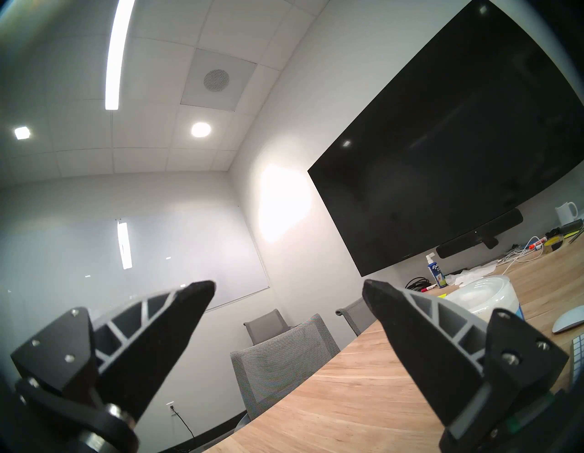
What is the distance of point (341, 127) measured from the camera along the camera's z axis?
5.485 feet

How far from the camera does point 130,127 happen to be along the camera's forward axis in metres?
1.938

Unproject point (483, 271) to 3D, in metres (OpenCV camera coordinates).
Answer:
(0.931, 0.222, 0.946)

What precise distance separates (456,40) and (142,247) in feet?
9.915

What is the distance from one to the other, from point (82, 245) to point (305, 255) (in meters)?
2.252

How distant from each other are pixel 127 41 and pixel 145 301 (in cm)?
212.6

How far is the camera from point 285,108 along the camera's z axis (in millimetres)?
2121

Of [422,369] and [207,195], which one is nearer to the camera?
[422,369]

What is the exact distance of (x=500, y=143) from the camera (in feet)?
2.820

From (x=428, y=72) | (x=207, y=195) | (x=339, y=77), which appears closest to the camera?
(x=428, y=72)

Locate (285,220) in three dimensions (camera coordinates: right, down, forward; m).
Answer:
(-0.058, -0.052, 2.369)

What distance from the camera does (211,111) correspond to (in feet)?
7.271

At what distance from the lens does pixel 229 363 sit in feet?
6.987

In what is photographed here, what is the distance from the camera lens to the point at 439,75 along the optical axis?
1001 millimetres

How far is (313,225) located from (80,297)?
2.288 metres

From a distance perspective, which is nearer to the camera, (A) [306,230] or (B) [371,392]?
(B) [371,392]

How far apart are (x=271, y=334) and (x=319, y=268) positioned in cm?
97.2

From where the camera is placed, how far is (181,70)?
66.18 inches

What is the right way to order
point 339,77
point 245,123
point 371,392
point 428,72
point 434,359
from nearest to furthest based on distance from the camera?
point 434,359 < point 371,392 < point 428,72 < point 339,77 < point 245,123

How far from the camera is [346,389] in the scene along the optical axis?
57.2 cm

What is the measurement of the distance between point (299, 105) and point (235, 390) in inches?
111.38

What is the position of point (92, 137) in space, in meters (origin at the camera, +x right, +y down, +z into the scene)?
(-1.925, -0.854, 1.802)

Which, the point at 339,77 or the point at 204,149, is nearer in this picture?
the point at 339,77
